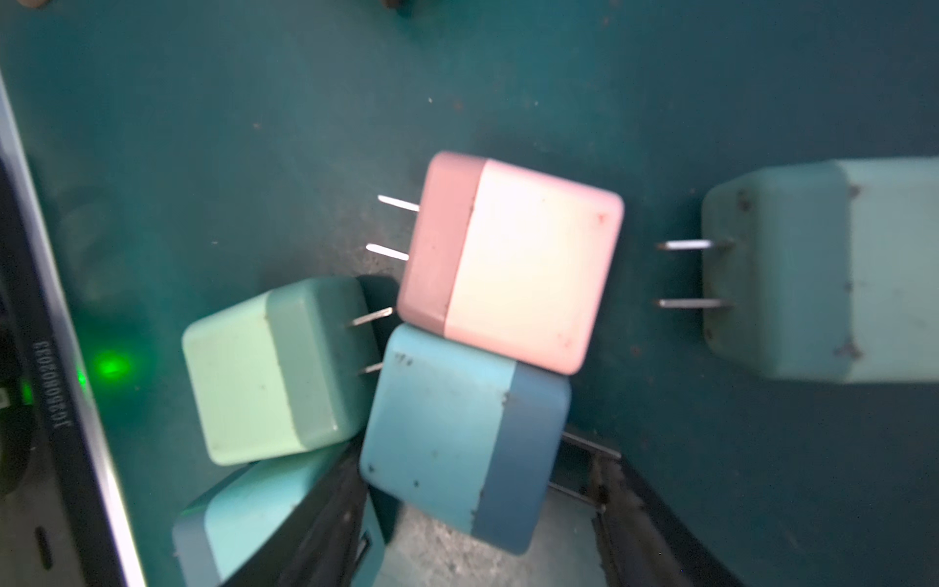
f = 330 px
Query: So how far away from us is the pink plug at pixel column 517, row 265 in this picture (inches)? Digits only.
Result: 2.9
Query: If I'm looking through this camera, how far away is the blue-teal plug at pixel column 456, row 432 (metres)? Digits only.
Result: 0.075
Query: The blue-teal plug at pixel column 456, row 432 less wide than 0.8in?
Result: Nope
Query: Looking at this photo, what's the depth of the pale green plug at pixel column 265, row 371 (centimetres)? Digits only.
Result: 8.9
